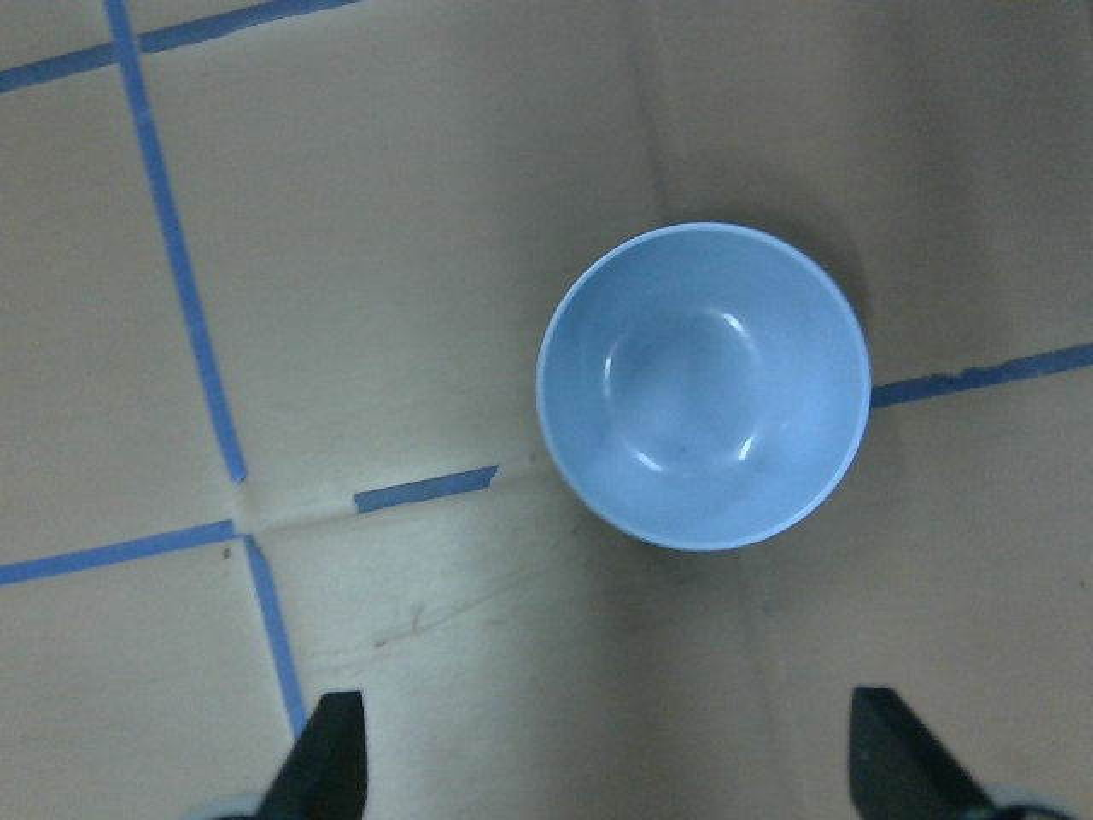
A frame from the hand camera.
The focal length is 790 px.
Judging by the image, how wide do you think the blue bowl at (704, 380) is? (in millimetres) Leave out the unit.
144
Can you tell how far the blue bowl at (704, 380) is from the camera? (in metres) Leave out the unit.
0.390
